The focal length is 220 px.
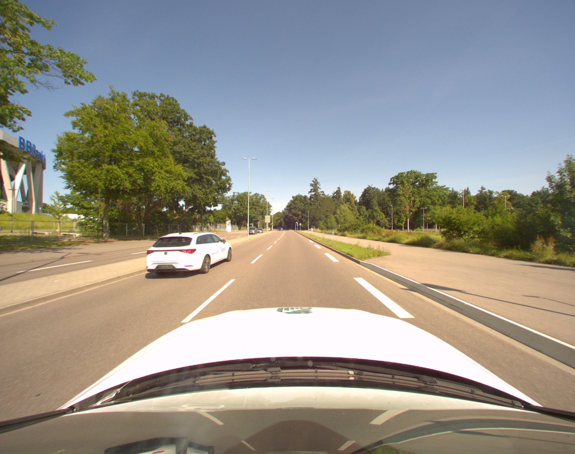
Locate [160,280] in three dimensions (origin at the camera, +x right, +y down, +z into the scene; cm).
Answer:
(-402, 166, 661)

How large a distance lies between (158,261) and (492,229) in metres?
17.2

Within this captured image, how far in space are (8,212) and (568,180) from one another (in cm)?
4310

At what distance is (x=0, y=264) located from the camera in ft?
34.1

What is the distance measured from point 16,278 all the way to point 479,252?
1981cm

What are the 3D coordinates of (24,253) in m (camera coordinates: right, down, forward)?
(-17.25, 1.77, 13.89)

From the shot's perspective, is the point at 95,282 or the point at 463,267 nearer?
the point at 95,282

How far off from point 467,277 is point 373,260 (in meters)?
3.36

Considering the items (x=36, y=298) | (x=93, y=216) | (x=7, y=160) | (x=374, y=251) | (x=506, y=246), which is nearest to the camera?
(x=36, y=298)

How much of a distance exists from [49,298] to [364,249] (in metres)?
11.9

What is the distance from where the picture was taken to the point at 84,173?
1925cm

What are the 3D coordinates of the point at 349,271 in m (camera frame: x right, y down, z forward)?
(1.93, 1.52, 7.20)

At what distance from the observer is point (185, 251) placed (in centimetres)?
624

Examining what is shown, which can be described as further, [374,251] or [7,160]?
[7,160]

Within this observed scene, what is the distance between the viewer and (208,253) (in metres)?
7.72

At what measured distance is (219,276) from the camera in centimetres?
704

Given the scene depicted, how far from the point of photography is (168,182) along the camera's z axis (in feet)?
79.0

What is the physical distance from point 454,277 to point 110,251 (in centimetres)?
2160

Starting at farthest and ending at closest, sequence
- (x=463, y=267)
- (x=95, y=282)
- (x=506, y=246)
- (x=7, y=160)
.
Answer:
1. (x=7, y=160)
2. (x=506, y=246)
3. (x=463, y=267)
4. (x=95, y=282)

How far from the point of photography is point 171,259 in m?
5.82

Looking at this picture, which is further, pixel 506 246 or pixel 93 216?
pixel 93 216

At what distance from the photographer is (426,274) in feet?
19.5

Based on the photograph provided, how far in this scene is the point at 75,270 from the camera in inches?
352
